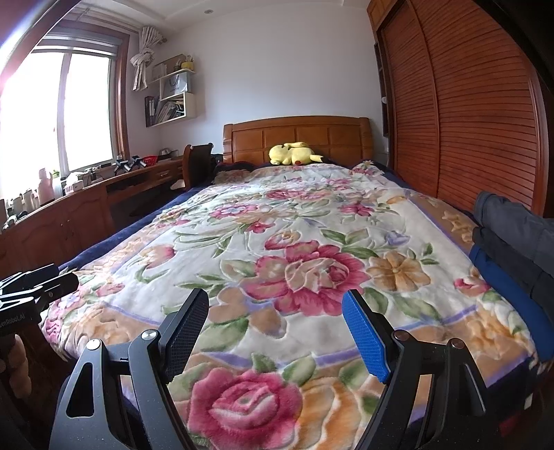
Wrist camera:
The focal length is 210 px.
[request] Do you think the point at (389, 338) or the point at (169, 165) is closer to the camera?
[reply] The point at (389, 338)
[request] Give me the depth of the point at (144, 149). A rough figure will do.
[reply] 1.8 m
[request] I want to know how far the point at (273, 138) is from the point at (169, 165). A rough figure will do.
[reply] 1.0 m
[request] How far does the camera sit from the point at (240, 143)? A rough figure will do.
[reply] 1.9 m
